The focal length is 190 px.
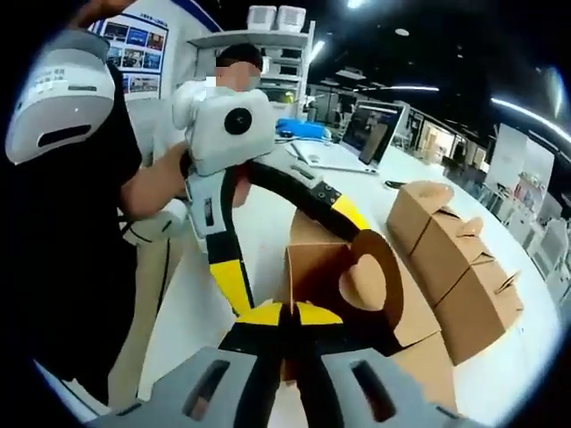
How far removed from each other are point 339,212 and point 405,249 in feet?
0.67

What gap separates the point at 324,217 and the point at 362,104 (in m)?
0.79

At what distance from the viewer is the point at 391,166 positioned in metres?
0.73

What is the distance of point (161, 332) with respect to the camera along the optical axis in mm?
128

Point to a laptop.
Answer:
(366, 135)

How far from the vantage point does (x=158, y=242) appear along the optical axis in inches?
14.04

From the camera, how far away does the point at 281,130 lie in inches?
38.12

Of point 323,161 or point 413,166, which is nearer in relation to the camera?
point 323,161

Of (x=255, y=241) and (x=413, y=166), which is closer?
(x=255, y=241)

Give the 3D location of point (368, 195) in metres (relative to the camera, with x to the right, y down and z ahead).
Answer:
(0.191, -0.048, 0.431)

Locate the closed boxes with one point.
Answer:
(465, 259)

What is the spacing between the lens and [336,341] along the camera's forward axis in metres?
0.07

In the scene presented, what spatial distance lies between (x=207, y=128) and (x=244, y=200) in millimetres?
104

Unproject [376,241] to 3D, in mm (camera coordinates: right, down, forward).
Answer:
(59, 18, 119)

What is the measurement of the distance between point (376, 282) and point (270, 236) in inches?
6.91

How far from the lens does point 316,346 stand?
63 mm

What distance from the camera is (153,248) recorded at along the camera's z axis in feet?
1.10

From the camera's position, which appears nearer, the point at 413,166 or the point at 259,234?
the point at 259,234

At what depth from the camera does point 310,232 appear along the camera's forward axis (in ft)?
0.52
